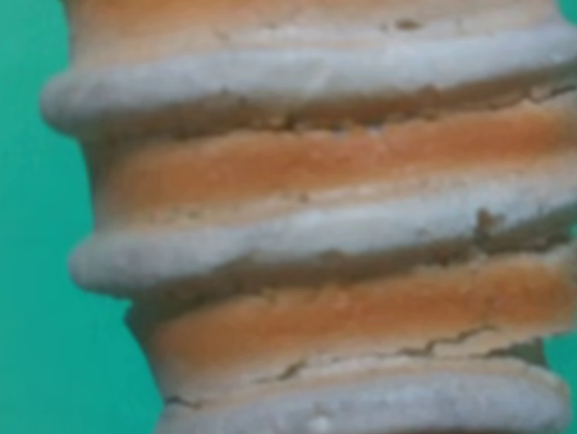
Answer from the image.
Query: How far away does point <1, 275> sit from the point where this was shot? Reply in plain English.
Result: Somewhere near 298 millimetres.
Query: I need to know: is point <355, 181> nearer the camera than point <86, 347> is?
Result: Yes
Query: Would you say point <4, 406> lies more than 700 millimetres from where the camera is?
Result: No
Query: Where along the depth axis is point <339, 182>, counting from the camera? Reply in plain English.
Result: Somewhere near 75 millimetres.
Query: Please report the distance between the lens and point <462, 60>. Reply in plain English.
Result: Point <462, 60> sits about 73 millimetres away.
